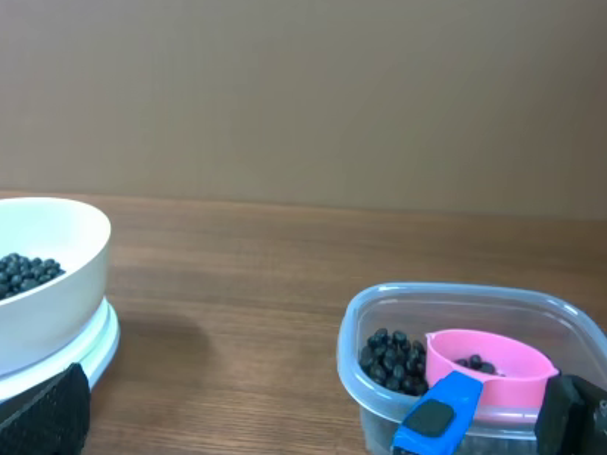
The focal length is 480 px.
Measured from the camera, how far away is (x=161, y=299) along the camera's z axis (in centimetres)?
44.9

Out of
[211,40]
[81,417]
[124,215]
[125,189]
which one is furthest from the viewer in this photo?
[125,189]

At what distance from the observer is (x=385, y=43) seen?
1.773ft

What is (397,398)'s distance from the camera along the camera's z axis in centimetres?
24.1

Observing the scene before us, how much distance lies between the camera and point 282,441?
0.308m

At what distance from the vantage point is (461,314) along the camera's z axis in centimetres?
33.2

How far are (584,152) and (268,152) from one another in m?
0.390

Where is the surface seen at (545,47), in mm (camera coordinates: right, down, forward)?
(272, -201, 519)

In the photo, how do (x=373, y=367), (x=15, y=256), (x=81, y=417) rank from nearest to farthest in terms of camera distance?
(x=81, y=417) < (x=373, y=367) < (x=15, y=256)

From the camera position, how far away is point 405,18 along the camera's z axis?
1.723 feet

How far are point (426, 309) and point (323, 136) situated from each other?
32.4 cm

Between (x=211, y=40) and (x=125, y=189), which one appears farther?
(x=125, y=189)

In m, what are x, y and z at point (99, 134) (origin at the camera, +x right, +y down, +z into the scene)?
(-0.269, -0.123, 0.639)

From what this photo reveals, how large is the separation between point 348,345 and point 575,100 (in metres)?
0.446

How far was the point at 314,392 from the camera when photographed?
13.53 inches

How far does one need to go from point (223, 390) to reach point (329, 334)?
10.0 cm

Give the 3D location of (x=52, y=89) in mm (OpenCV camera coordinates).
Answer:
(-321, -178, 620)

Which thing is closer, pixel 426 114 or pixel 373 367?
pixel 373 367

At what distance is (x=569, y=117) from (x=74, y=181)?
651 millimetres

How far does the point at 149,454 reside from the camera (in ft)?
0.983

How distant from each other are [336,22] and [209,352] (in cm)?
38.3

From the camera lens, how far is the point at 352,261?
509mm

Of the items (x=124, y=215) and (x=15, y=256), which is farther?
(x=124, y=215)
